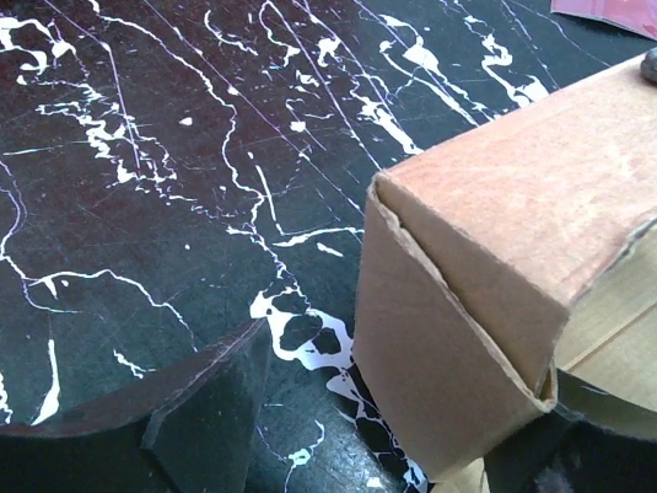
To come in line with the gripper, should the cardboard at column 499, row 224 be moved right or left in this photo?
Left
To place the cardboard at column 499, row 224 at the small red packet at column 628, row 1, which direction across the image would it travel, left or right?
Right
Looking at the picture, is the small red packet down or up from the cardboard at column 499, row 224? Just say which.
Up
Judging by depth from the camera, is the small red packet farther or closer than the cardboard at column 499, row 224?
Farther
